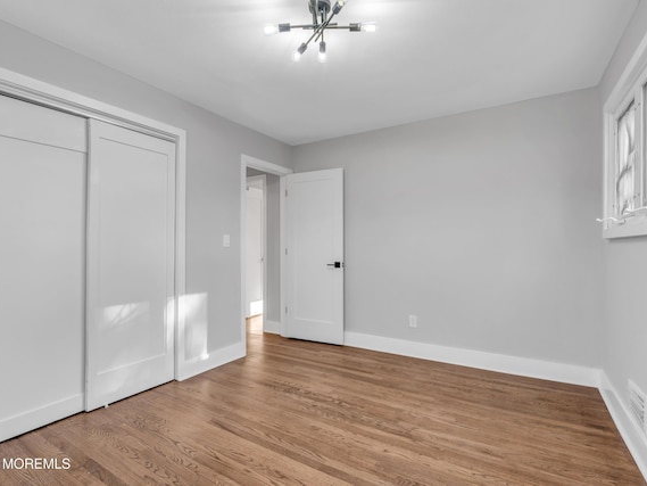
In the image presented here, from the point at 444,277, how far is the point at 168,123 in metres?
3.04

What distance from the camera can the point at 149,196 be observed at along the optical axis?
2.86 m

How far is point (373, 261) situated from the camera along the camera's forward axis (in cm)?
398

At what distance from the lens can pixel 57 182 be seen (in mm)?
2313

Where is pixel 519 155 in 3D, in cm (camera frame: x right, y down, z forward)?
(184, -83, 321)

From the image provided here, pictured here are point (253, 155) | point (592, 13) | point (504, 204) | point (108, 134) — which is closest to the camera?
point (592, 13)

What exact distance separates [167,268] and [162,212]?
19.4 inches

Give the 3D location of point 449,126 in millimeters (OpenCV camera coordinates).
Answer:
(1313, -1208, 3546)

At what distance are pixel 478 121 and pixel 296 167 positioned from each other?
227 cm

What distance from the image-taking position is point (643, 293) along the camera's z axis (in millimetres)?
1884

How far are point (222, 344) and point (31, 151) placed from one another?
225 centimetres

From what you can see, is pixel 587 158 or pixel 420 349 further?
pixel 420 349

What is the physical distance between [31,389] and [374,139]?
376 cm

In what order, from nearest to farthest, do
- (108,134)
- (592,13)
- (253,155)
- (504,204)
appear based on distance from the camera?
(592,13), (108,134), (504,204), (253,155)

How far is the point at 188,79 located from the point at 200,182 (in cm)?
92

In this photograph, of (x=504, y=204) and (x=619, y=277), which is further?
(x=504, y=204)

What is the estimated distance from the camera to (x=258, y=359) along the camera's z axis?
3660mm

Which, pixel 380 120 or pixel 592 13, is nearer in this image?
pixel 592 13

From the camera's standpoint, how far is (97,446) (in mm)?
2028

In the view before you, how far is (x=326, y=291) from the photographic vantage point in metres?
4.21

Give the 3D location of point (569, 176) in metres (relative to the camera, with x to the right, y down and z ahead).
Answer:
(2.16, -0.58, 3.00)

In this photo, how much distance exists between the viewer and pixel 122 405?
256 centimetres

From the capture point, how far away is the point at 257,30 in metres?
2.13
